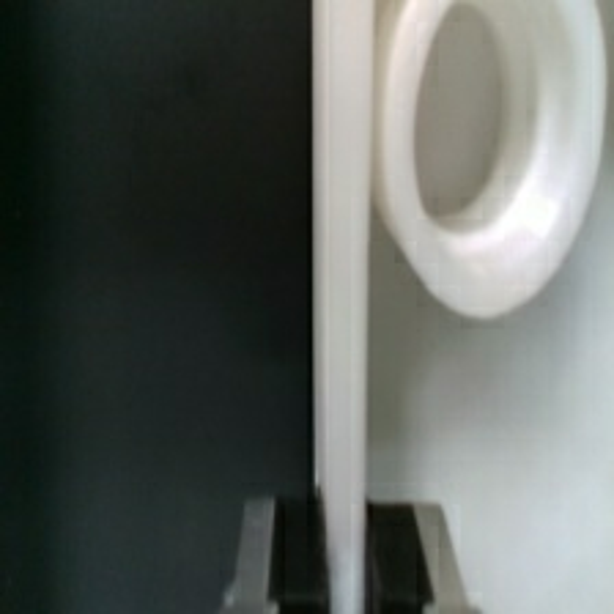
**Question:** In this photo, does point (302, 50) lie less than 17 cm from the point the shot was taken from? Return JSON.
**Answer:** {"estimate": true}

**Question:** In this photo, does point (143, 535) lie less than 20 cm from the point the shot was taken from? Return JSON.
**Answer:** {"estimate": true}

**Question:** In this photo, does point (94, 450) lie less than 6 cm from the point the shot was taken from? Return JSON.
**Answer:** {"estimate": false}

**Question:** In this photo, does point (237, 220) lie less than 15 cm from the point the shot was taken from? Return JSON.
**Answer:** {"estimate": true}

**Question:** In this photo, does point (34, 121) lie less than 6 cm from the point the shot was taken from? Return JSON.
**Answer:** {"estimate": false}

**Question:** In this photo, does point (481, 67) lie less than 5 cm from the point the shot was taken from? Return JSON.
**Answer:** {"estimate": false}

